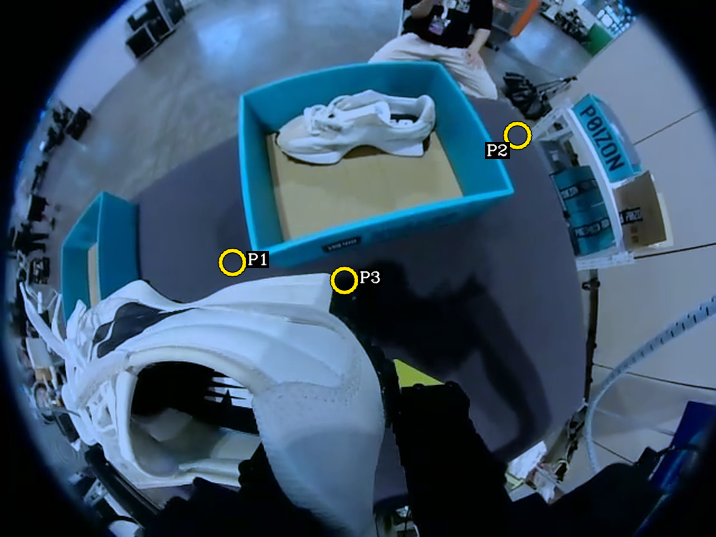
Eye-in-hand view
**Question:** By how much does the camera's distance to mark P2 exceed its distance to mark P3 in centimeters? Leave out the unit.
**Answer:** 6.3

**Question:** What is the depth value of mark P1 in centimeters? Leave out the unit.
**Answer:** 38.4

